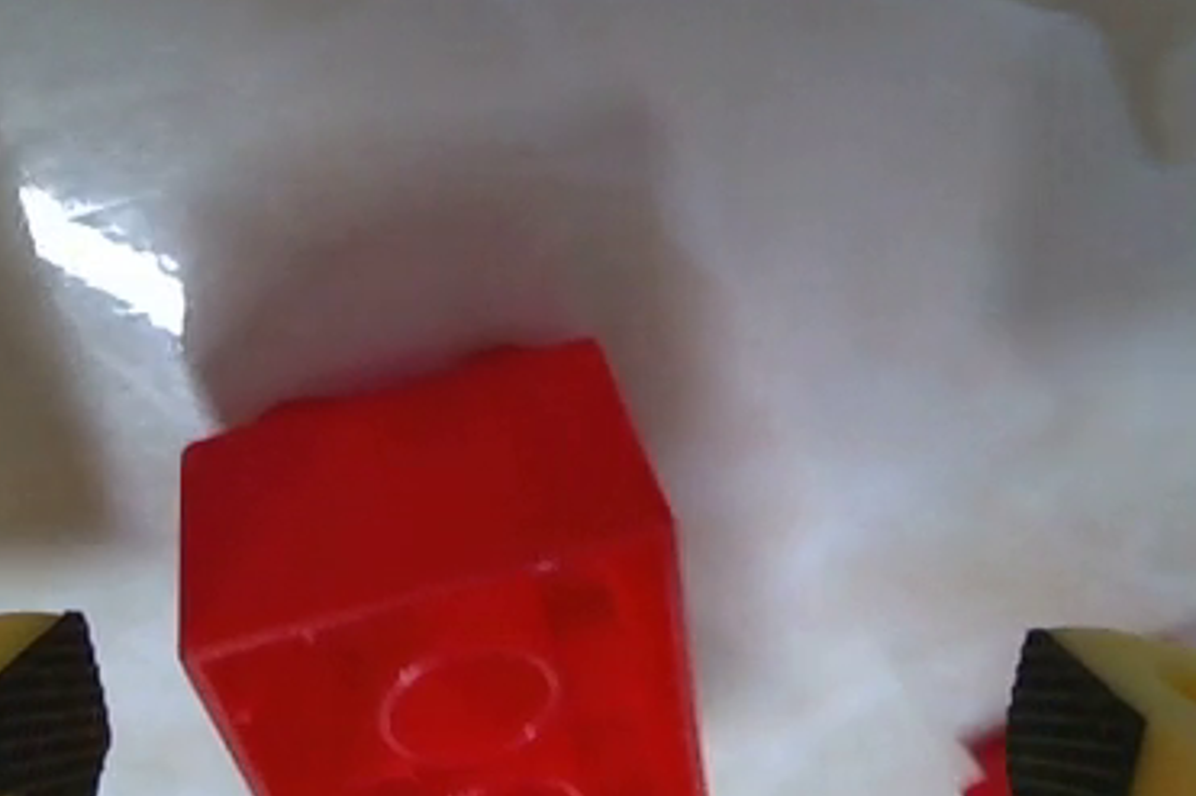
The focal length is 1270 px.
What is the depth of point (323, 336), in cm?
9.5
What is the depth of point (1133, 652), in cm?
8.3
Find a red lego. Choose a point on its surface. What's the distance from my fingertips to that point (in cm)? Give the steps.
Where the fingertips would meet: at (557, 683), depth ≈ 9.4 cm
Red lego: at (459, 678), depth ≈ 8.6 cm
Ahead = object depth - fingertip depth = 8.6 - 9.4 = -0.8 cm
Right of the fingertips ≈ -0.7 cm
Down from the fingertips ≈ -0.3 cm
Straight-line distance = √(ahead² + right² + down²) = √((-0.8)² + (-0.7)² + (-0.3)²) = 1.1 cm
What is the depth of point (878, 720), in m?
0.14
